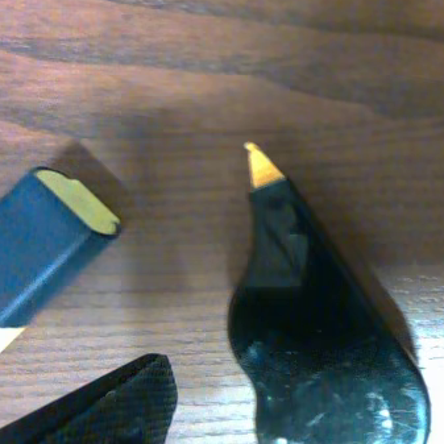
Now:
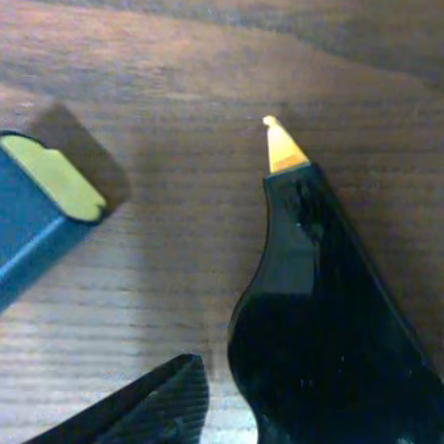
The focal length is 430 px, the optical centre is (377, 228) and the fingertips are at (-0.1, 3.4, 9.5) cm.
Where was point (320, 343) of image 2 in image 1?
[302, 323]
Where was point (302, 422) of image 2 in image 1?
[291, 384]
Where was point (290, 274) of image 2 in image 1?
[275, 271]
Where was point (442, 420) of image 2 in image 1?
[402, 376]
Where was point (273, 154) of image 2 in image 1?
[254, 173]
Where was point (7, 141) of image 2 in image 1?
[41, 175]
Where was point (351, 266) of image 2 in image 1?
[323, 261]
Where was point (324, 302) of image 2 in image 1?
[304, 292]
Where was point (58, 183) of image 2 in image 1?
[82, 206]
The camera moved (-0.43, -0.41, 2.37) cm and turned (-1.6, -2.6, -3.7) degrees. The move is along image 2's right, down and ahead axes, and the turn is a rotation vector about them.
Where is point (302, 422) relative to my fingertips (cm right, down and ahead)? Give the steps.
In image 1: (291, 384)
Lens distortion: small
Without the rotation = (291, 384) rotated by (1.6, 2.6, 3.7) degrees = (303, 364)
Disparity in y = 364 - 422 = -58 px
Pixels from centre = 364 - 228 = 136 px
Depth = (focal length * move down - pixels from centre * move ahead) / disparity = (430 * (-0.41) - 136 * 2.37) / (-58) = (-176.3 - 322.32) / (-58) = -498.62 / (-58) = 8.6 cm
Right of the camera = (x - centre x) * depth / focal length = (302 - 377) * 8.6 / 430 = -1.5 cm
Down from the camera = (y - centre y) * depth / focal length = (422 - 228) * 8.6 / 430 = 3.9 cm
Offset = (right, down, depth) - fingertips = (-1.5, 3.9, 8.6) - (-0.1, 3.4, 9.5) = (-1.4, 0.5, -0.9) cm
Between the fingers? yes
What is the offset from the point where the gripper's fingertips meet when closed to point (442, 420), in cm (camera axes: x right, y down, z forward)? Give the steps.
In image 1: (402, 376)
Lens distortion: small
Without the rotation = (402, 376) rotated by (1.6, 2.6, 3.7) degrees = (412, 365)
Disparity in y = 365 - 420 = -55 px
Pixels from centre = 365 - 228 = 137 px
Depth = (focal length * move down - pixels from centre * move ahead) / disparity = (430 * (-0.41) - 137 * 2.37) / (-55) = (-176.3 - 324.69) / (-55) = -500.99 / (-55) = 9.1 cm
Right of the camera = (x - centre x) * depth / focal length = (442 - 377) * 9.1 / 430 = 1.4 cm
Down from the camera = (y - centre y) * depth / focal length = (420 - 228) * 9.1 / 430 = 4.1 cm
Offset = (right, down, depth) - fingertips = (1.4, 4.1, 9.1) - (-0.1, 3.4, 9.5) = (1.5, 0.7, -0.4) cm
Between the fingers? yes
